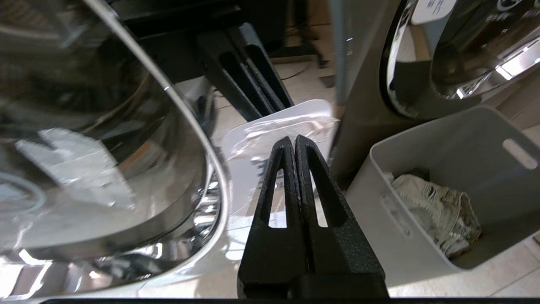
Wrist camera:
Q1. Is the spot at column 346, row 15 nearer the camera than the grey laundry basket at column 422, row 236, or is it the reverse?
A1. spot at column 346, row 15

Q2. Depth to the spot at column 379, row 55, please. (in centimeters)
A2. 41.9

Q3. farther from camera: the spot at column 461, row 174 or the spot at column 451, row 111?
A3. spot at column 461, row 174

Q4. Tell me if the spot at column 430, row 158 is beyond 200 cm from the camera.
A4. No

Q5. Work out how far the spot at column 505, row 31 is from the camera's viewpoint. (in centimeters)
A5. 50.7

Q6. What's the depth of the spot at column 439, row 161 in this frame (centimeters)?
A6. 81.2

